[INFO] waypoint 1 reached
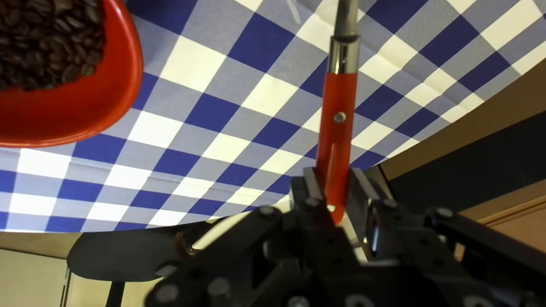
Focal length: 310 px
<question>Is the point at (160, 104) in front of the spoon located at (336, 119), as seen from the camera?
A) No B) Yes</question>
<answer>A</answer>
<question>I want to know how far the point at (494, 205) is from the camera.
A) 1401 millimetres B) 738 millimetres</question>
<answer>B</answer>
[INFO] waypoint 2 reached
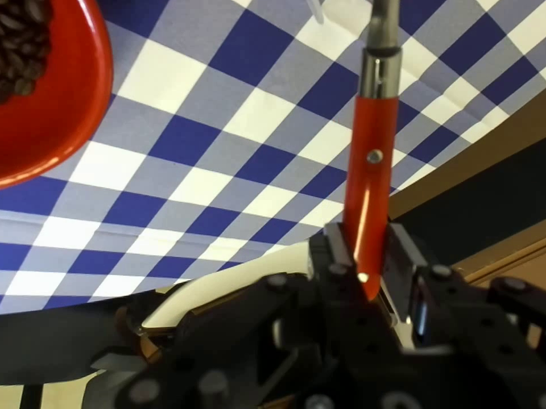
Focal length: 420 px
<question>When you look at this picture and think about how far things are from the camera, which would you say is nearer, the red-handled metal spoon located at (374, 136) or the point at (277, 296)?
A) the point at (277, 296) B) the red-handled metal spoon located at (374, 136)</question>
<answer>A</answer>
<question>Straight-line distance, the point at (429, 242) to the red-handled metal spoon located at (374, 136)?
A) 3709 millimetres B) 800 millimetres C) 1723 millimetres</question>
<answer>B</answer>
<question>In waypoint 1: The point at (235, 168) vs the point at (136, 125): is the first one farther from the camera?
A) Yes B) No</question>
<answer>A</answer>
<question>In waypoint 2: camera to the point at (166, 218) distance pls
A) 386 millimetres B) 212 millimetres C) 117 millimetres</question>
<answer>A</answer>
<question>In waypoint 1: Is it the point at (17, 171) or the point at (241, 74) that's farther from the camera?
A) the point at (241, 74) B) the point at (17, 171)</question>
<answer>B</answer>
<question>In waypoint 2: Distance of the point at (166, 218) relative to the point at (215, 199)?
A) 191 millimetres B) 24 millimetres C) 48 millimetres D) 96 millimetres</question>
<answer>C</answer>
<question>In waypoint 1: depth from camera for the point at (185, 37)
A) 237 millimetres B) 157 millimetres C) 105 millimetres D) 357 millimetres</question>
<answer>A</answer>
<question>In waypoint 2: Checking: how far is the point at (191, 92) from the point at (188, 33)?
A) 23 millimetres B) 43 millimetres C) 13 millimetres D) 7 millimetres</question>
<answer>B</answer>
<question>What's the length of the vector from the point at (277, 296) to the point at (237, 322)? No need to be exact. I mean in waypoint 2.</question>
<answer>15 millimetres</answer>
